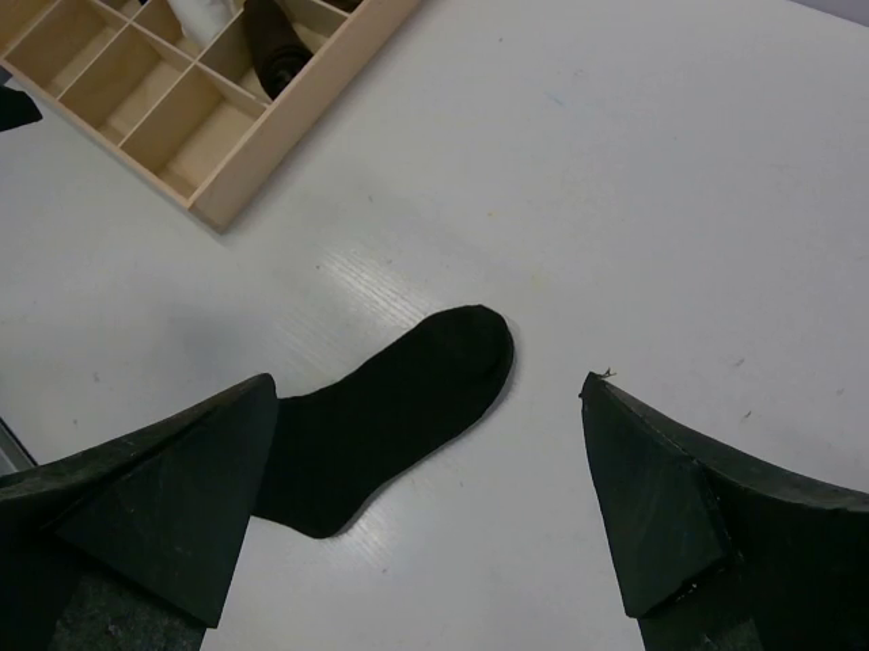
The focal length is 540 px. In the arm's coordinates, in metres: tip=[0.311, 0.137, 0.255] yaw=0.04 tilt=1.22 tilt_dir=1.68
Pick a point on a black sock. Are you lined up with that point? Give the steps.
Black sock: at (345, 437)
Going straight down, the gripper lands at: (513, 462)
Gap right in the picture ~ -0.124 m
Gap up in the picture ~ 0.019 m
Picture right, in the arm's axes = (cos(yaw), sin(yaw)) = (cos(0.04), sin(0.04)) = (0.999, 0.040)
Picture up, in the arm's axes = (-sin(yaw), cos(yaw)) = (-0.040, 0.999)
Move = gap right * picture right + gap up * picture up = -0.124 * (0.999, 0.040) + 0.019 * (-0.040, 0.999) = (-0.125, 0.014) m
New position = tip + move = (0.311, 0.137) + (-0.125, 0.014) = (0.186, 0.151) m
Length of the move = sqrt((-0.125)**2 + 0.014**2) = 0.126 m
Lined up (within 0.02 m)? 0.126 >= 0.02, so no
